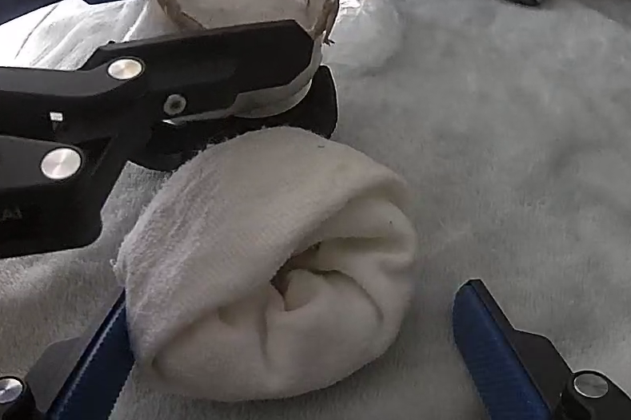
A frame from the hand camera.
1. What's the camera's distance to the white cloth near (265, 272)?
97 millimeters.
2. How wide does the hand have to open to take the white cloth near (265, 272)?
66 millimeters.
